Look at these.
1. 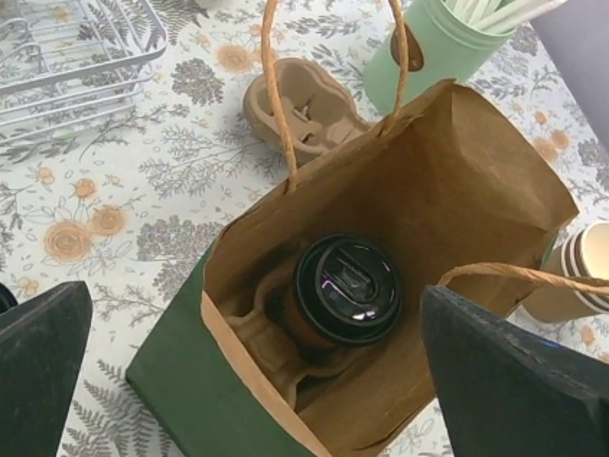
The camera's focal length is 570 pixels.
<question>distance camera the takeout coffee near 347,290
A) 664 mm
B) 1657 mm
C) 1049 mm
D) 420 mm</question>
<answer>D</answer>
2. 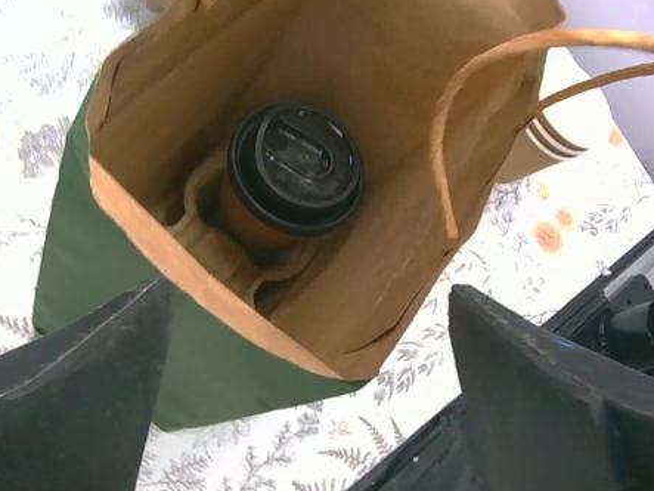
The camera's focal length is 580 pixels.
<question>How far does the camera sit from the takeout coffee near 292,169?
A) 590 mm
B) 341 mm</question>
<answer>B</answer>
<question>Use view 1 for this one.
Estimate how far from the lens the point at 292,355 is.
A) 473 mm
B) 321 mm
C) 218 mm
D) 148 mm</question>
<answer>A</answer>
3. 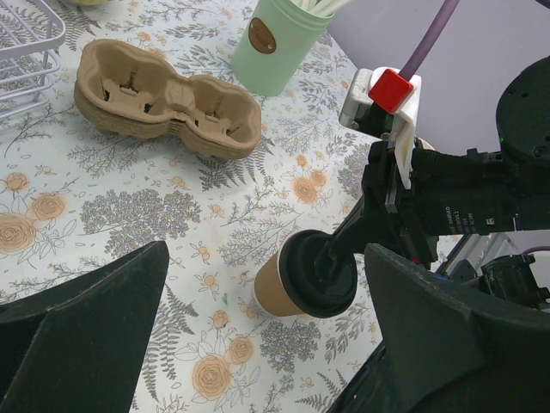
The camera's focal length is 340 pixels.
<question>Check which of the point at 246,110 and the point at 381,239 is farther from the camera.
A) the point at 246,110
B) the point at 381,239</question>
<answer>A</answer>
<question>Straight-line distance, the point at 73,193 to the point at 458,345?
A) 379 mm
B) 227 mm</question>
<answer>A</answer>
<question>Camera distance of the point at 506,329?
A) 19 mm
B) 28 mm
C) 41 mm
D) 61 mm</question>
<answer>D</answer>
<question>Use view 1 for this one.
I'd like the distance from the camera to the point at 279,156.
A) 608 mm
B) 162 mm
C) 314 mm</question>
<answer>A</answer>
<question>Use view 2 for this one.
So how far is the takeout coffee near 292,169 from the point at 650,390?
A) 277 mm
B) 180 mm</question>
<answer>A</answer>
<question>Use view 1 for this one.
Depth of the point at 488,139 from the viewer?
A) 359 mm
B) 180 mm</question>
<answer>A</answer>
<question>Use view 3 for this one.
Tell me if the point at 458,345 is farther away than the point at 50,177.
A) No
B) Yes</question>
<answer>A</answer>
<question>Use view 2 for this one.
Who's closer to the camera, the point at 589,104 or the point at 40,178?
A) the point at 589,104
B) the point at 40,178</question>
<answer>B</answer>
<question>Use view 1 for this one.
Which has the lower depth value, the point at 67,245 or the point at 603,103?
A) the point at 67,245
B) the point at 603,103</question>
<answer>A</answer>
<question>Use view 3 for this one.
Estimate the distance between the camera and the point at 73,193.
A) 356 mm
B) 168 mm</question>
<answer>A</answer>
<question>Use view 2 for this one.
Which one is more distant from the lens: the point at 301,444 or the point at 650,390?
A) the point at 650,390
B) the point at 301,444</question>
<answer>B</answer>
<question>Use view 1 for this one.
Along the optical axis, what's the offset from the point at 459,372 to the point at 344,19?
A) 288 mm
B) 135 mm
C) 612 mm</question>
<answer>C</answer>
